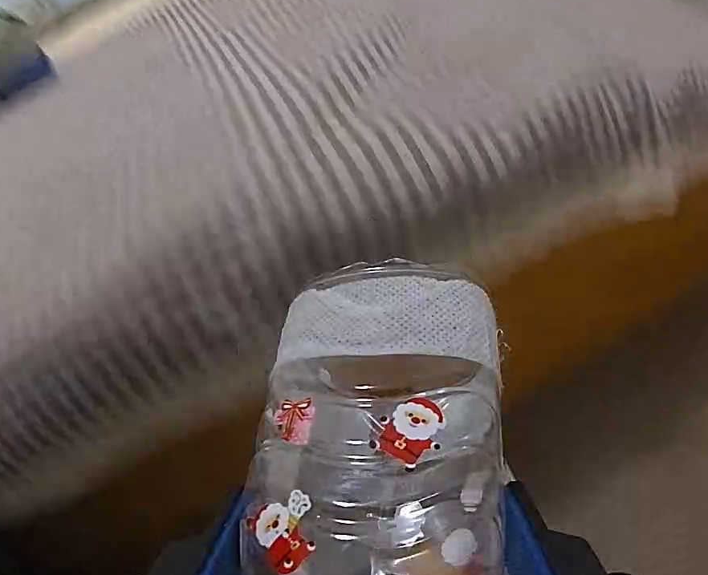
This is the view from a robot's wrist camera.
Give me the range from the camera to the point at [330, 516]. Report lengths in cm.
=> 9.4
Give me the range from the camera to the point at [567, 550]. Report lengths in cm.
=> 7.9
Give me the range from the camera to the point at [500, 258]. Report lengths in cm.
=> 34.1
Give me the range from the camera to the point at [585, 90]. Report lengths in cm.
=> 30.6
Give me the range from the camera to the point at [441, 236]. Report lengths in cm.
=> 30.7
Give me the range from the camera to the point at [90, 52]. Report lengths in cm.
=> 65.5
